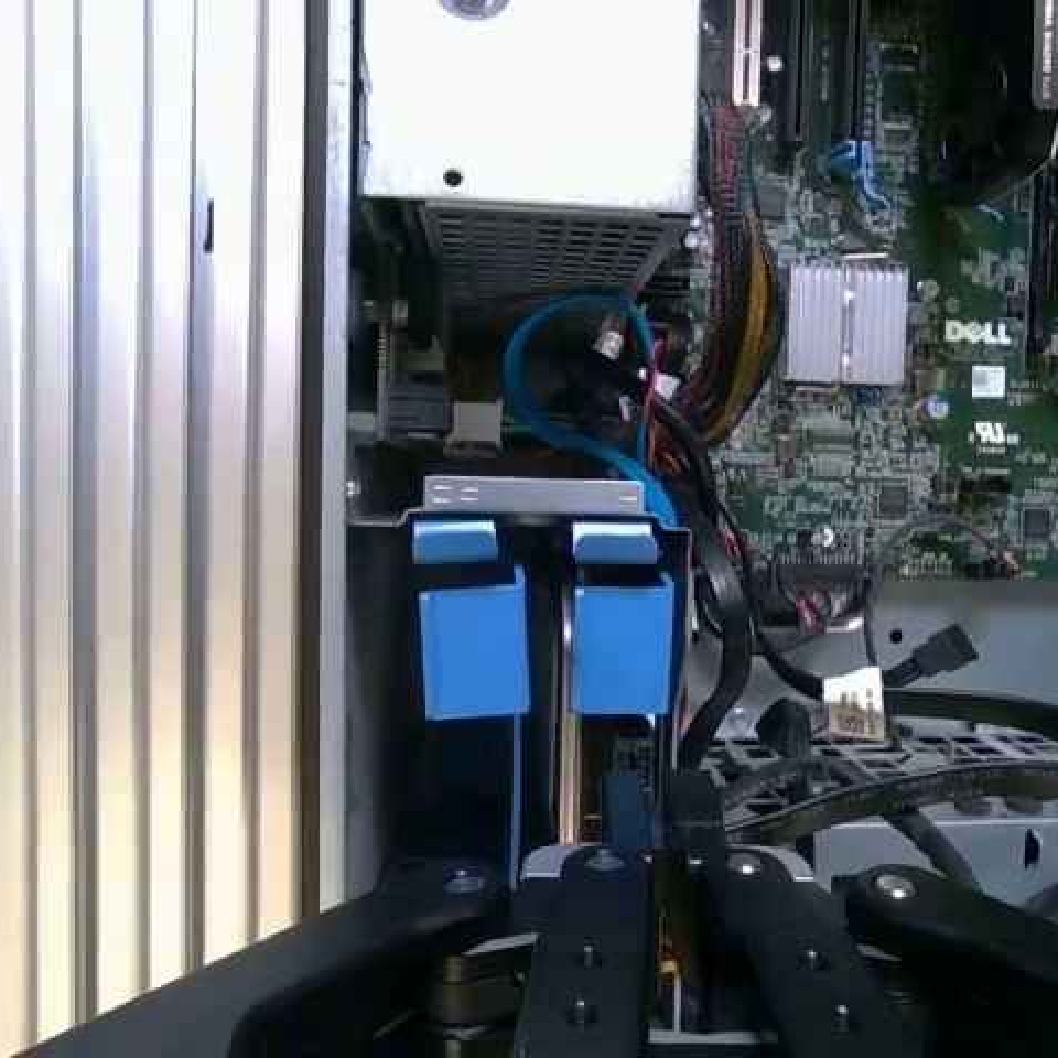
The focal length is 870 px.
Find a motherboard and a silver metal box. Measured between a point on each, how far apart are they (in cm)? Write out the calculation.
Motherboard: at (1037, 417), depth: about 32.5 cm
Silver metal box: at (532, 122), depth: about 15.9 cm
Offset across the image: about 18.2 cm
Depth offset = 32.5 - 15.9 = 16.6 cm
Total distance = sqrt(offset across the image^2 + depth offset^2) = sqrt(18.2^2 + 16.6^2) = 24.6 cm
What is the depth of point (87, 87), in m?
0.304
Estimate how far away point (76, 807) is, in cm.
31.7
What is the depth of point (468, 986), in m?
0.099
